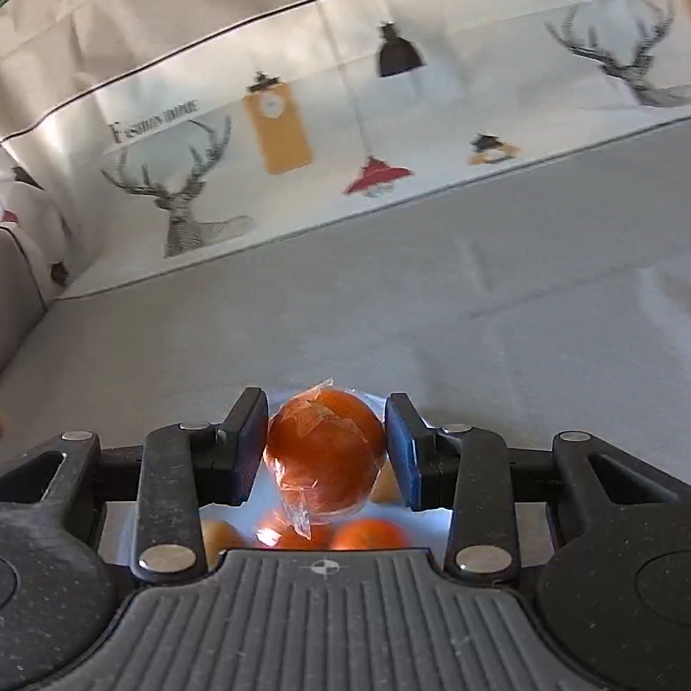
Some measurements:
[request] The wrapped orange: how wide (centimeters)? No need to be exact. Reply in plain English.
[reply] Approximately 3cm.
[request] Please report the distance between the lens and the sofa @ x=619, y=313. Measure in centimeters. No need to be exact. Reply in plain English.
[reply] Roughly 33cm from the viewpoint.
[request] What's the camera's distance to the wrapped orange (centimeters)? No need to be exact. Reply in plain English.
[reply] I'd estimate 13cm.
